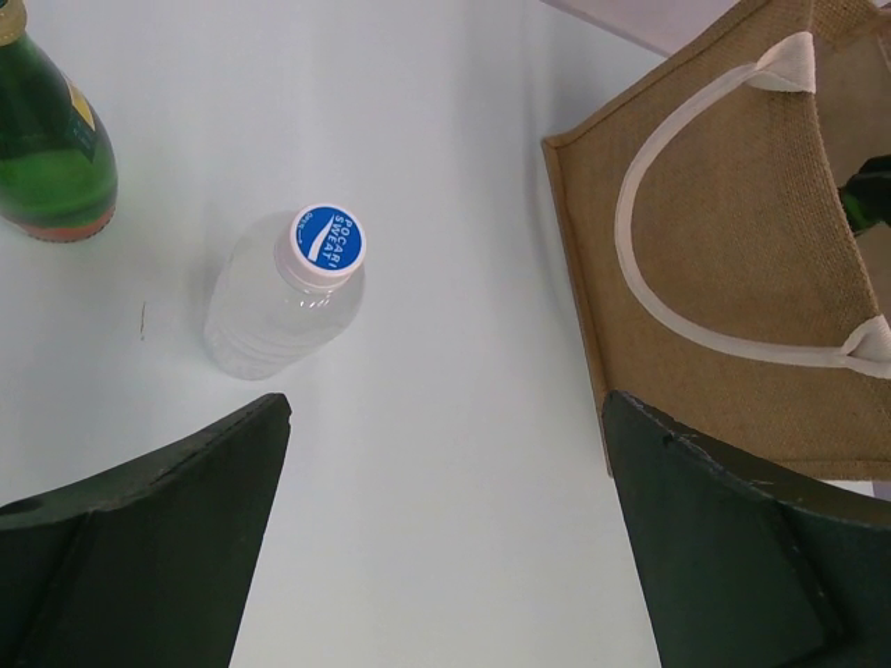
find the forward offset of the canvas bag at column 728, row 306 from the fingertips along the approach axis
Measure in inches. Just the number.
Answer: 6.7
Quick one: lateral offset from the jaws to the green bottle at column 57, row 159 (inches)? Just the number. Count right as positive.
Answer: -7.1
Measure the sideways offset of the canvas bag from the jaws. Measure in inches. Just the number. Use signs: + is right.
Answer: 7.6
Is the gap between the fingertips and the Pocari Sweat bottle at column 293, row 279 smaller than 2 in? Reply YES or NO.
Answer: NO.
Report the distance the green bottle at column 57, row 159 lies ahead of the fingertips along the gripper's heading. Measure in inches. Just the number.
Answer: 5.7
